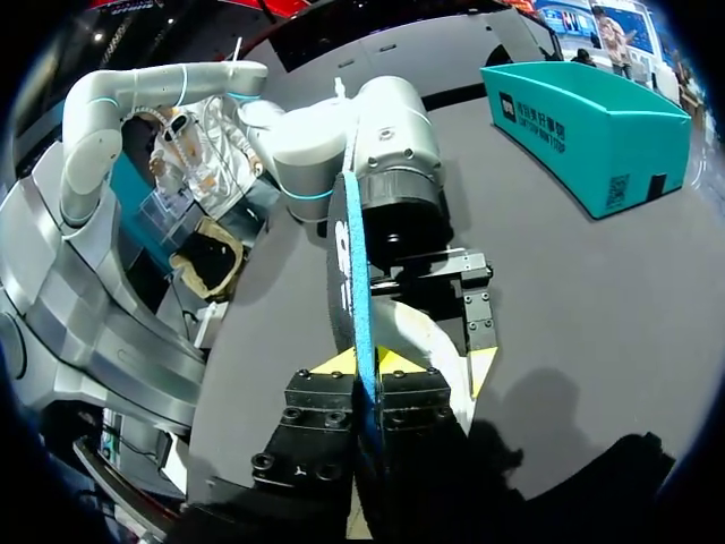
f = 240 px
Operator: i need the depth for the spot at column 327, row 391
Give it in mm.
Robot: 80
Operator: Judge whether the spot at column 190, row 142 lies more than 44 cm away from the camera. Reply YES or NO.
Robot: YES.
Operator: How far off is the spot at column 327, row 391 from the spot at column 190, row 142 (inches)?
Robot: 48.3
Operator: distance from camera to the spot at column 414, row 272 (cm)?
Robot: 18.1
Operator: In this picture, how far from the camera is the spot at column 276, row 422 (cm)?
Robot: 21.6
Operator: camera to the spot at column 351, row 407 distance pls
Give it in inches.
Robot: 2.9
